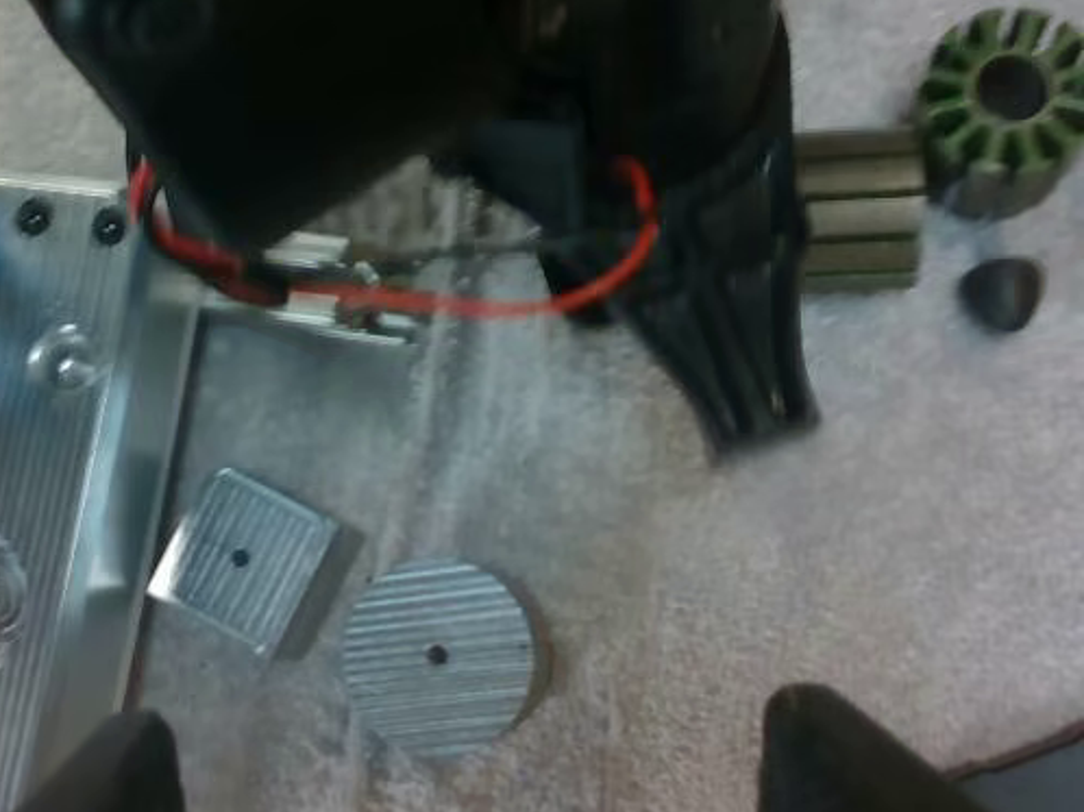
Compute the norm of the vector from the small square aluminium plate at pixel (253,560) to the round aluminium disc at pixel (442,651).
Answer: 2.2 in
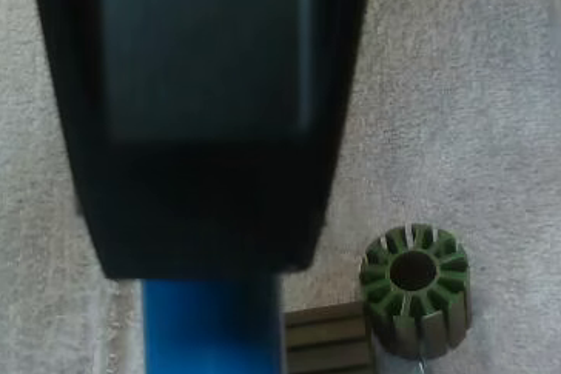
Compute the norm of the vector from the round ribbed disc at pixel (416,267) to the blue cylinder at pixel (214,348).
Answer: 10.7 in
